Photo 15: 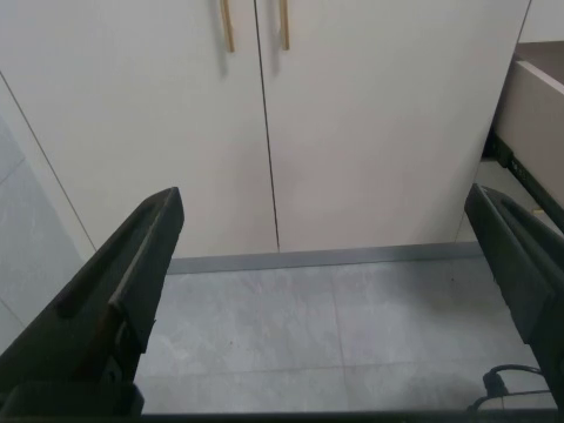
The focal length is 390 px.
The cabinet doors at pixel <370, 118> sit 694 mm from the camera.
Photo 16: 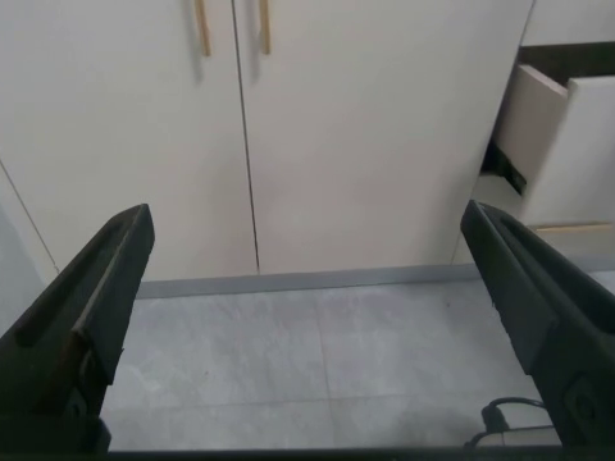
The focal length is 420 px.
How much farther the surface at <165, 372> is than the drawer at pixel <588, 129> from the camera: 215 mm.
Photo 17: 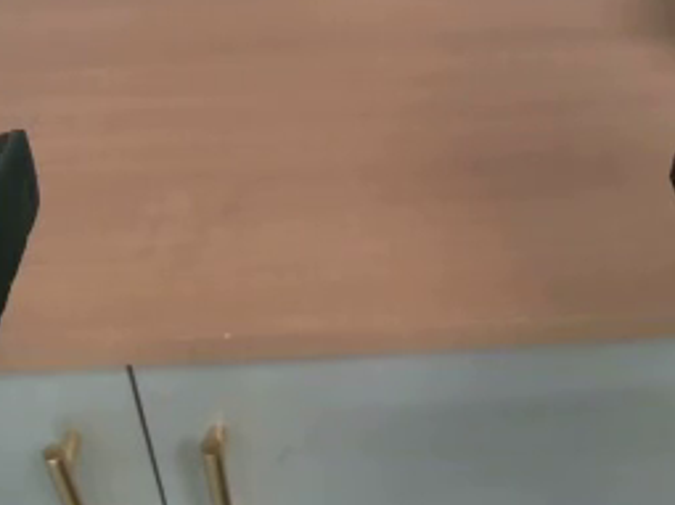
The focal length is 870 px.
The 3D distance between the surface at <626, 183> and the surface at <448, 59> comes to 155 mm.
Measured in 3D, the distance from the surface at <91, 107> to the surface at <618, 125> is 326 mm.
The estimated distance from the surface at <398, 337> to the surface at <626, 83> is 264 mm.
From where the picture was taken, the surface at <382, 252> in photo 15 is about 1013 mm away.
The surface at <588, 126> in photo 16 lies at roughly 645 mm from the camera.
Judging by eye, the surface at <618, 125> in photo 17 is 526 mm from the camera.
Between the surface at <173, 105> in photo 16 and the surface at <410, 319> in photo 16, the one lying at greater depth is the surface at <410, 319> in photo 16.
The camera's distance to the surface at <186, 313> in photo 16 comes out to 982 mm.
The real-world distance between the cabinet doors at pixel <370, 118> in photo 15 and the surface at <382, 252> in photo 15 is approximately 436 mm.
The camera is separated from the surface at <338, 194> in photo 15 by 813 mm.
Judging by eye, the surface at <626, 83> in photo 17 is 560 mm from the camera.
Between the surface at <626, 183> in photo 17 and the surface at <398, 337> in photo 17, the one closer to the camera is the surface at <398, 337> in photo 17.
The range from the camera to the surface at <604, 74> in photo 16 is 697 mm.
